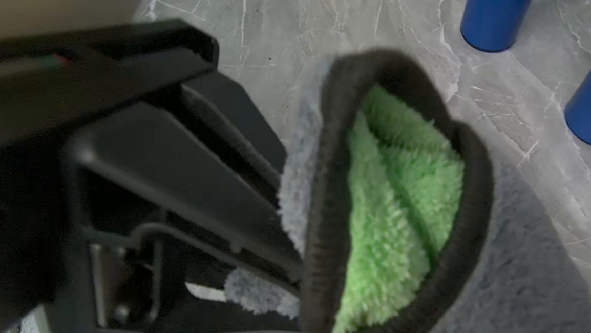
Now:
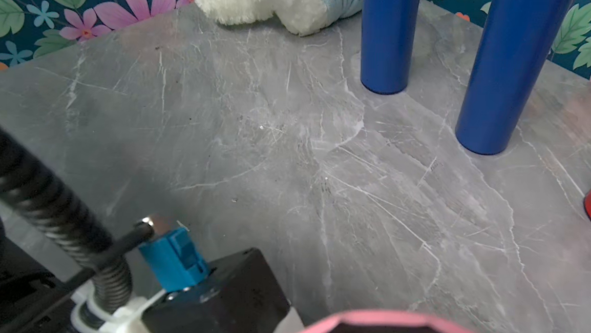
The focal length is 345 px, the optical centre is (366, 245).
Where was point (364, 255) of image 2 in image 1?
hidden
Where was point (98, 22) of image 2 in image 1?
out of view
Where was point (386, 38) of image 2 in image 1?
out of view
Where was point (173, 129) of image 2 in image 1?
[249, 69]
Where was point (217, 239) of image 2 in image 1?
hidden
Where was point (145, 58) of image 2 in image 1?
out of view
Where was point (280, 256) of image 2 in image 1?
hidden
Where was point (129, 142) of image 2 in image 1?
hidden
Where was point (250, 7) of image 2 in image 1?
out of view
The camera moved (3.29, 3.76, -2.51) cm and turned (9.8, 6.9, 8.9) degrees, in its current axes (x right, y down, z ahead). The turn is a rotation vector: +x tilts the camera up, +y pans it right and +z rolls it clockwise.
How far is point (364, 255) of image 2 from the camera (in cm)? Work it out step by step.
Match in image 1: hidden, so can't triangulate
Estimated depth ~ 31.7 cm
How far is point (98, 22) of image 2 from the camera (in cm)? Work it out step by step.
Match in image 1: out of view, so can't triangulate
Estimated depth ~ 53.6 cm
